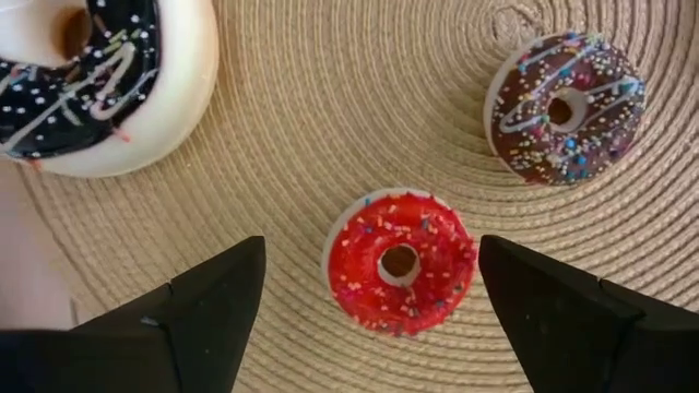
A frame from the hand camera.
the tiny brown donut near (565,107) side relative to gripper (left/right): right
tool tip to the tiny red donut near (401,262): 22 mm
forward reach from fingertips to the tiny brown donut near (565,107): 26 mm
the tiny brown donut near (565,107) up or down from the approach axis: up
